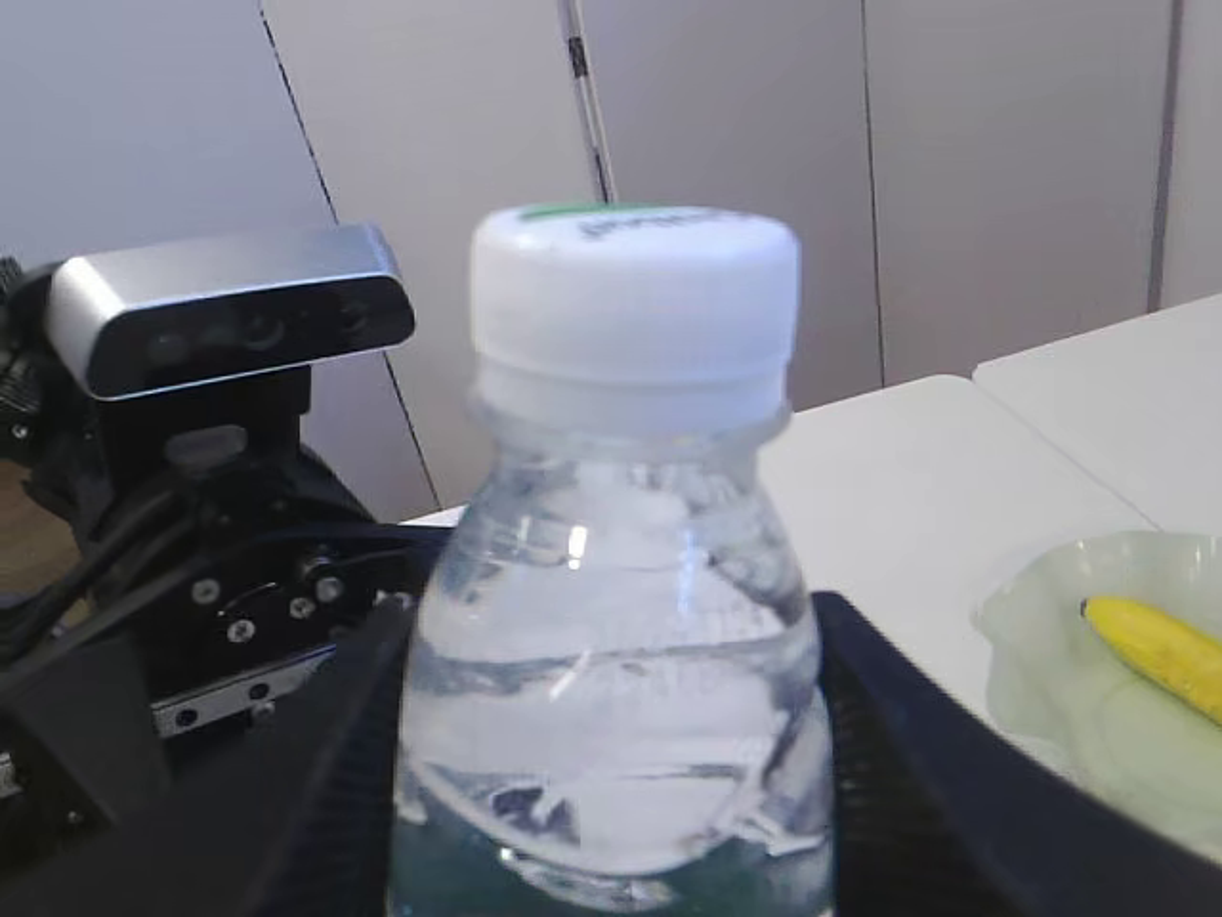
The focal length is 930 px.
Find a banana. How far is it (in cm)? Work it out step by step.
Position in the image: (1156, 652)
Edges: (1145, 676), (1181, 621)
Span in pixels = sqrt((1181 - 1145)^2 + (676 - 621)^2) = 66 px
Actual span ≈ 3.7 cm
Distance = focal length * actual span / span in pixels = 930 * 3.7 / 66 = 52.1 cm
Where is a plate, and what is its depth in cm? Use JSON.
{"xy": [1041, 633], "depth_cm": 56.8}
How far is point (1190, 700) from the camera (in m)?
0.52
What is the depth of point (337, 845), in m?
0.08
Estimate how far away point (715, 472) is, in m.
0.10
